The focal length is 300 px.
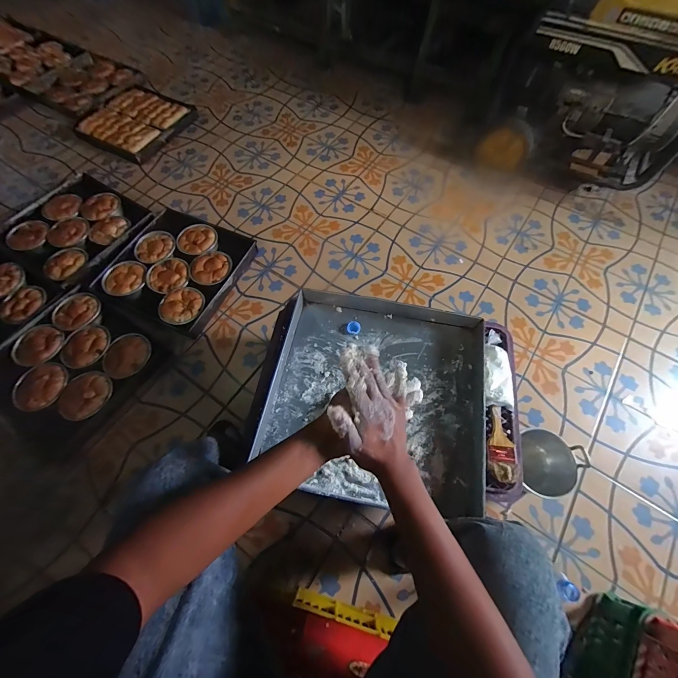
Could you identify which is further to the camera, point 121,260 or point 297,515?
point 121,260

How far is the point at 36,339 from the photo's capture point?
101.8 cm

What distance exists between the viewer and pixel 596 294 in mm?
1162

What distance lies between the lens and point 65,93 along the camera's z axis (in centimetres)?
150.2

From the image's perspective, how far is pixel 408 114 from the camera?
1652 millimetres

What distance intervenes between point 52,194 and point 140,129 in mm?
492

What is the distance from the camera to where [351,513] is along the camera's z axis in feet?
2.818

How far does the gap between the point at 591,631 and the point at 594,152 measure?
1.607 m

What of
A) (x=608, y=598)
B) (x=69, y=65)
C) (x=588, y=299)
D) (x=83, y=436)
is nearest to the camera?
(x=608, y=598)

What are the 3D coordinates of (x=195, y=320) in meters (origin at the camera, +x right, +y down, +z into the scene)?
(-0.497, -0.064, 1.046)

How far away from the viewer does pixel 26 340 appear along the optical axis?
102.8cm

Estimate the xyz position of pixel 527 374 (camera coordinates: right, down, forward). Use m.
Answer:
(0.637, 0.119, 1.021)

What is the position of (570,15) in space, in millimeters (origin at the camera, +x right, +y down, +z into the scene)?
(777, -1085, 1012)

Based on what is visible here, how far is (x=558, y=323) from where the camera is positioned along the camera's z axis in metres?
1.111

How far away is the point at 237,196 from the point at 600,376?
5.160 ft

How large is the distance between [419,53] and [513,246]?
112.9cm

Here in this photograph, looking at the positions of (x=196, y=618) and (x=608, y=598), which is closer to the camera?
(x=196, y=618)

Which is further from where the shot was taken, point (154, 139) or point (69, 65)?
point (69, 65)

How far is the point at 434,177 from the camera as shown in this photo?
1490 mm

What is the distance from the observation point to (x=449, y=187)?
1437 mm

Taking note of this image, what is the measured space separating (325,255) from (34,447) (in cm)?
112.0

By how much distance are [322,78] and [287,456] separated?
213.6 centimetres

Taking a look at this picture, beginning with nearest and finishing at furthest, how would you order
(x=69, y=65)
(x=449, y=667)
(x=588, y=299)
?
(x=449, y=667) → (x=588, y=299) → (x=69, y=65)
